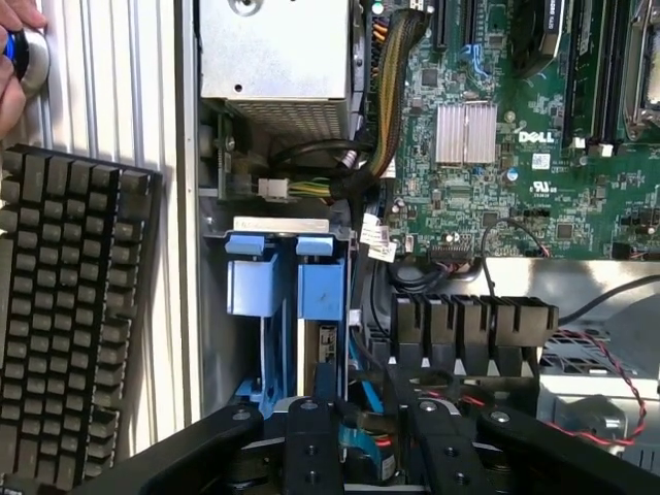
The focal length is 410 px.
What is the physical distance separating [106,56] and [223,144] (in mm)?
228

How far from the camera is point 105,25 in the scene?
33.9 centimetres

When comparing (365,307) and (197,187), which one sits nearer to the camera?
(197,187)

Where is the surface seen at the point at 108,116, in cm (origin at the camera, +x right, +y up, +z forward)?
(-19.1, 11.8, 34.9)

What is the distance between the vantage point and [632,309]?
27.0 centimetres

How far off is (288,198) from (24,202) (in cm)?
23.6

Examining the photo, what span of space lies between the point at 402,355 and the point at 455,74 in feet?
0.692

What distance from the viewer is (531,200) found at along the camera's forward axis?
0.314m

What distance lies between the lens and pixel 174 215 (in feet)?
1.167

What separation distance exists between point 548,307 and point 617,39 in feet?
0.670

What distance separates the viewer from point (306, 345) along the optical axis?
0.204 m

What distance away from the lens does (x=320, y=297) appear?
192 millimetres

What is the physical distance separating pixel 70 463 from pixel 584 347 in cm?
43.4

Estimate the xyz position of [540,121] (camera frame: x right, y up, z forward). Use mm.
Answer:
(161, 100, 307)

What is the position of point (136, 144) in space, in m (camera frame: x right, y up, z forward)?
(-0.168, 0.093, 0.351)

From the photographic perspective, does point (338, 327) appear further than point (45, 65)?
No

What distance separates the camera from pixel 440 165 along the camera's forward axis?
31.4 centimetres

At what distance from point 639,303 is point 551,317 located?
0.068 m

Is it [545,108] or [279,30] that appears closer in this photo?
[279,30]

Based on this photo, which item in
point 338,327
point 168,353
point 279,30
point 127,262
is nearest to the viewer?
point 279,30

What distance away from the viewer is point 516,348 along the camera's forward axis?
252 mm

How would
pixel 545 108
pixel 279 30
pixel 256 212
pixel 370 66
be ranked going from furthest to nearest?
1. pixel 545 108
2. pixel 370 66
3. pixel 256 212
4. pixel 279 30

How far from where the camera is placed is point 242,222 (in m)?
0.190
